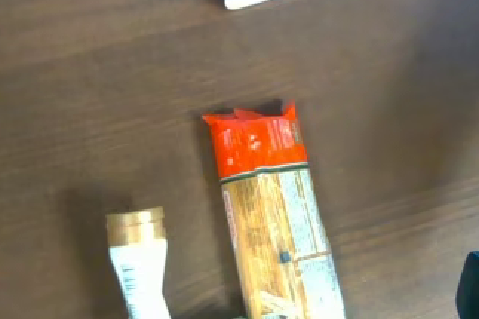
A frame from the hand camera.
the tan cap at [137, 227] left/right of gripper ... left
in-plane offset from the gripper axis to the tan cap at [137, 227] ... left: 7.2 centimetres / down: 18.2 centimetres
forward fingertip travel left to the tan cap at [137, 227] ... 23.7 centimetres
